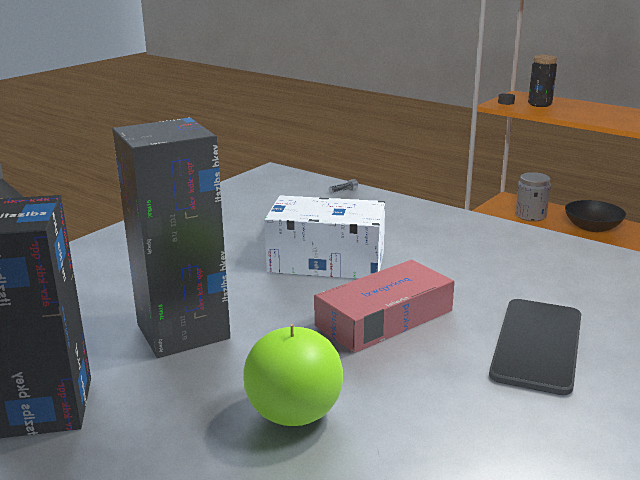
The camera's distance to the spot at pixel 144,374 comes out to 658 millimetres.
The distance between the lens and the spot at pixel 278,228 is 813 millimetres.
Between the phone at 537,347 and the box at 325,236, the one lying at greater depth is the box.
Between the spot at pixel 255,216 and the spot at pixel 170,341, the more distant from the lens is the spot at pixel 255,216.
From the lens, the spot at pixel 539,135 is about 3881 millimetres away.
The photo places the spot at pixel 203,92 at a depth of 4848 millimetres.
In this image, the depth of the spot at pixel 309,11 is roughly 4935 millimetres.
